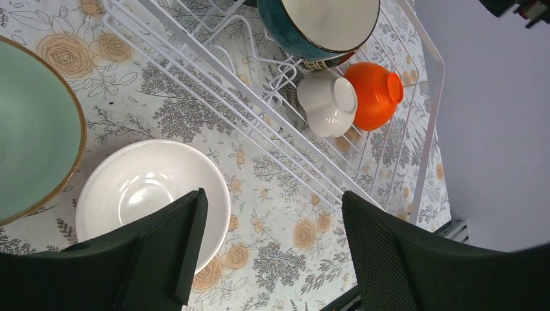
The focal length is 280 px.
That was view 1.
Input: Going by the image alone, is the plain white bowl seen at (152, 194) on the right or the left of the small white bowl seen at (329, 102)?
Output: left
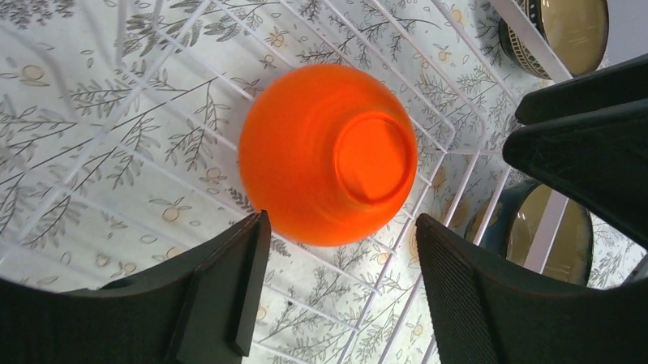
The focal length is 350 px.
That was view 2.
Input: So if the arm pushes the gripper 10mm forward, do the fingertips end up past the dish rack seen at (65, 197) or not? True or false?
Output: false
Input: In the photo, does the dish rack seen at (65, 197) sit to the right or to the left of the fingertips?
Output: left
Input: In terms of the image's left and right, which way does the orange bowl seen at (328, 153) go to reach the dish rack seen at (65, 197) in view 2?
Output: left
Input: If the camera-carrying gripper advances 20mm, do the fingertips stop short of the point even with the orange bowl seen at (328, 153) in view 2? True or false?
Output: true
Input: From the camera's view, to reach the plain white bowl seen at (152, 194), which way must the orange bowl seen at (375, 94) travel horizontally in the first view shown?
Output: left
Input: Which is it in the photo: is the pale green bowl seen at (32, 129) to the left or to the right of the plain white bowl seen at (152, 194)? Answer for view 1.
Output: left
